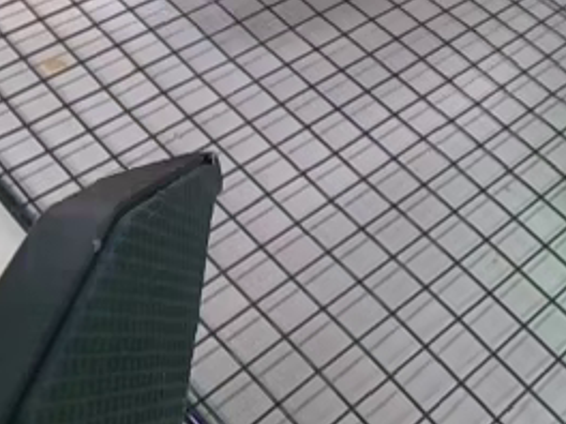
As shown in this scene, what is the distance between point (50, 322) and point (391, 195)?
0.191 m

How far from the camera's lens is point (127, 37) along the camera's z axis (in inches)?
11.33

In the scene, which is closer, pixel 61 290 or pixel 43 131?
pixel 61 290

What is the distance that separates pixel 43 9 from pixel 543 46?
0.573 feet

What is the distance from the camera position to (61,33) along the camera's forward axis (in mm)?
288

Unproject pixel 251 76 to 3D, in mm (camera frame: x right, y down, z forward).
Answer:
(-9, -45, 280)

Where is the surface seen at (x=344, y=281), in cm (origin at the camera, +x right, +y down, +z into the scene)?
(1.7, 1.9, 23.4)

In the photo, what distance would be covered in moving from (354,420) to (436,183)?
0.080m

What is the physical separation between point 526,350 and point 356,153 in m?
0.079

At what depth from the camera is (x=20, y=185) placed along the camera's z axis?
0.245m

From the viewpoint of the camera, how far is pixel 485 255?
9.48 inches

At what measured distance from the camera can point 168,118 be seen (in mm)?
267

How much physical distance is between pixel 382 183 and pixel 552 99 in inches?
2.90

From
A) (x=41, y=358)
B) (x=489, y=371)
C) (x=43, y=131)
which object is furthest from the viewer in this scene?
(x=43, y=131)

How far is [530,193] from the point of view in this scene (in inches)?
10.03

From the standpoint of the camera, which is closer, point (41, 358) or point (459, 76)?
point (41, 358)

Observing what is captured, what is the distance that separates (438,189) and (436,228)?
0.015 meters

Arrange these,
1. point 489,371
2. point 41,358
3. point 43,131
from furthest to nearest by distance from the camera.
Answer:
point 43,131
point 489,371
point 41,358

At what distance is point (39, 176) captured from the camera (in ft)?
0.824

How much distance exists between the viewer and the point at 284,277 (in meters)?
0.234

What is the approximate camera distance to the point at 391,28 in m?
0.299

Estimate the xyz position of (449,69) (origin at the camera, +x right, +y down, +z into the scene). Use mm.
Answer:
(58, -50, 287)

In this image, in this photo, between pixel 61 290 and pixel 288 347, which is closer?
pixel 61 290
